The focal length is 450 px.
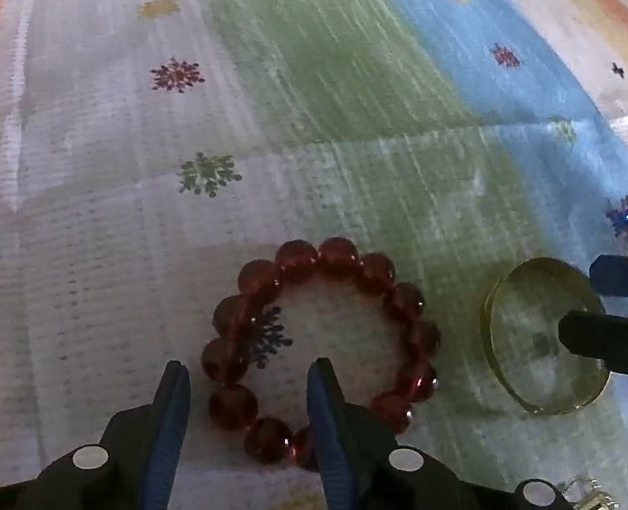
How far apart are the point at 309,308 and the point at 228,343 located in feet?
0.096

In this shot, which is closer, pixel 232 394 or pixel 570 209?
pixel 232 394

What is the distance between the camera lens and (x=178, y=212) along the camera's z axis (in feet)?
0.477

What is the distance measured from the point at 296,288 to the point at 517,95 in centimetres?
17.3

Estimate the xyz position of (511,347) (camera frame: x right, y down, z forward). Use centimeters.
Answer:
(7.1, 3.2, 14.8)

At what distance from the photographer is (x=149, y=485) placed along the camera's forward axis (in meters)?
0.070

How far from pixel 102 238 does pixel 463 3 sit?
275 mm

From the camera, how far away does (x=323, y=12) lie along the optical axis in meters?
0.222

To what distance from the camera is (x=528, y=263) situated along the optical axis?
16.5 cm

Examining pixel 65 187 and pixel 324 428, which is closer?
pixel 324 428

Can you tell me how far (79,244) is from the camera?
0.133m

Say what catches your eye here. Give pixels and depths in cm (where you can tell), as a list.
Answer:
- striped cloth (314,74): 19.3 cm
- red bead bracelet (317,342)

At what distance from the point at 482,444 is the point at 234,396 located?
0.266 feet

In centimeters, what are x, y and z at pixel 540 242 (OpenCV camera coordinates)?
(9.6, -0.6, 17.4)

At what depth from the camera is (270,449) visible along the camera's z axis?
0.373 ft

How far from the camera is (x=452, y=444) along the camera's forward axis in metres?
0.128

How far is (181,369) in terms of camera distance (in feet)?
0.358

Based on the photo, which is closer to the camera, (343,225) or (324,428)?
(324,428)
